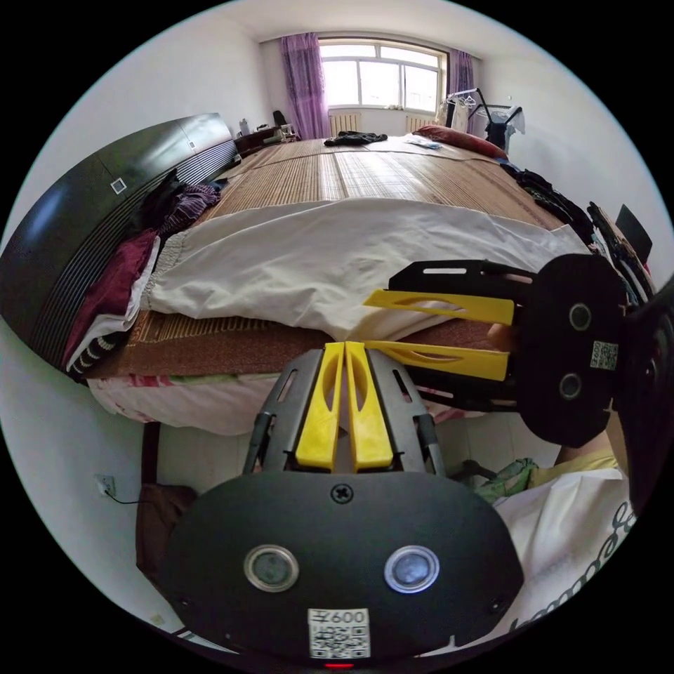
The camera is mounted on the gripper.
Q: Can you tell how far the surface at (461, 192) is from the camera? Answer in a sentence.
A: Relative to the camera, the surface at (461, 192) sits at a depth of 683 millimeters.
Q: Out of the surface at (215, 451) and the surface at (351, 261), which one is the farther away? Answer in a sentence.
A: Between the surface at (215, 451) and the surface at (351, 261), the one lying at greater depth is the surface at (215, 451).
Q: Tell me how far into the scene the surface at (468, 189) sits, measured from the camera. Answer in a sentence.
A: In camera coordinates, the surface at (468, 189) has a depth of 703 millimeters.
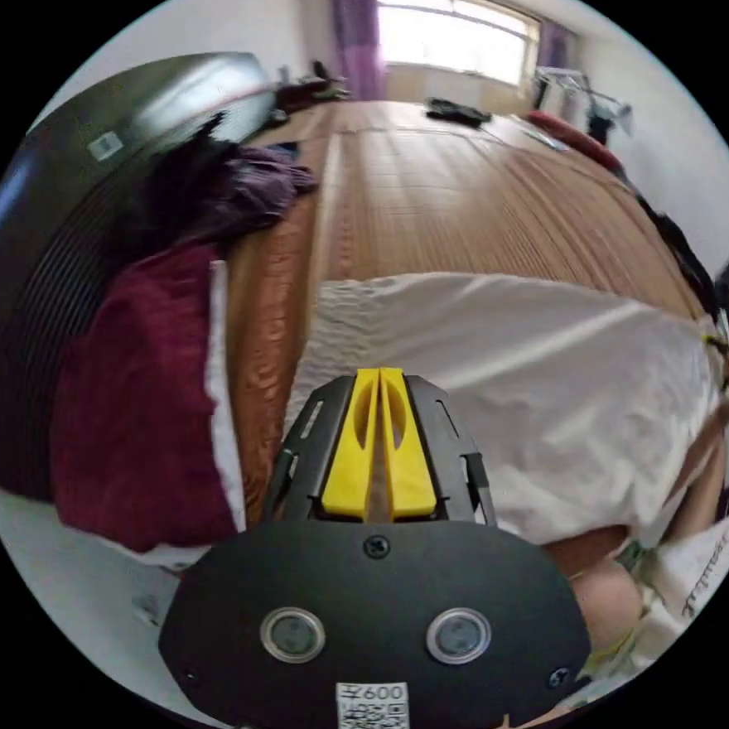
Q: Can you tell how far the surface at (536, 399) is from the camera? Answer in a sentence.
A: Relative to the camera, the surface at (536, 399) sits at a depth of 290 millimeters.
Q: Out of the surface at (214, 450) and the surface at (230, 389), which one is the farther away? Answer in a sentence.
A: Between the surface at (214, 450) and the surface at (230, 389), the one lying at greater depth is the surface at (230, 389).
Q: Tell me how far into the scene the surface at (558, 383) sits, measured from the camera. Answer in a sentence.
A: In camera coordinates, the surface at (558, 383) has a depth of 304 millimeters.
